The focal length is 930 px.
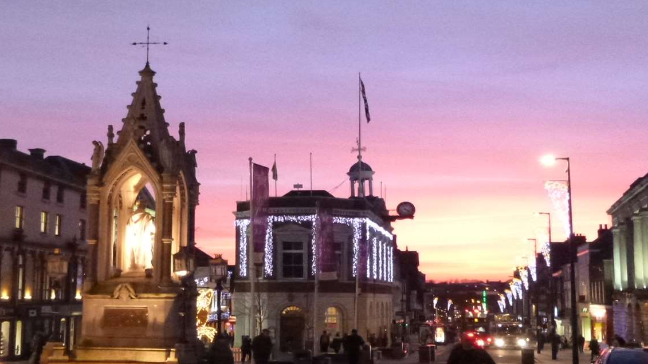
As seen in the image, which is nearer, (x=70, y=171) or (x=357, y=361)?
(x=357, y=361)

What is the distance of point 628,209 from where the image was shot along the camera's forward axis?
5714cm

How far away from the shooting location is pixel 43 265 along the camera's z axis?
52.7 metres

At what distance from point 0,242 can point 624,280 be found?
124ft

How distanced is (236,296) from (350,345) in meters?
27.8

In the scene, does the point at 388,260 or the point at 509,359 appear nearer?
the point at 509,359

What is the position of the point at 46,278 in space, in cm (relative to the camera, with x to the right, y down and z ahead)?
(-1625, 566, 5354)

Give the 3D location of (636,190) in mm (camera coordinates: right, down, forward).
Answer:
(17651, 517, 53743)

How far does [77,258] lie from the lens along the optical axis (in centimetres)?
5727

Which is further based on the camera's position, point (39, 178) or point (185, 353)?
point (39, 178)

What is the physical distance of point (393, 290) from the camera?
78.2 metres

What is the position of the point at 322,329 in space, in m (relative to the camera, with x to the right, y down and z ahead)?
(-0.13, 9.81, 61.48)

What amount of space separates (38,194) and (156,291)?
34031 millimetres

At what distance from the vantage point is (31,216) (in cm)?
5146

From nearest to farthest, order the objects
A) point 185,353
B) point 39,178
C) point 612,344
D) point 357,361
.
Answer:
point 185,353 → point 357,361 → point 612,344 → point 39,178

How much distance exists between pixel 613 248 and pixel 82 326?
177ft

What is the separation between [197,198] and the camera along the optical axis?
2412cm

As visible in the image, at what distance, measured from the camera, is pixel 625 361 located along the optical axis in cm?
2205

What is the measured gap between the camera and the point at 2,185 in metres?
48.3

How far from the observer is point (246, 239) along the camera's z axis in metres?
58.6

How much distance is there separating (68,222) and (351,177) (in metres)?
23.9

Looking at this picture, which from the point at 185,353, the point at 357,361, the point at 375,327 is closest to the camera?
the point at 185,353

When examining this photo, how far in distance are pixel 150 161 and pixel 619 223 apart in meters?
45.0
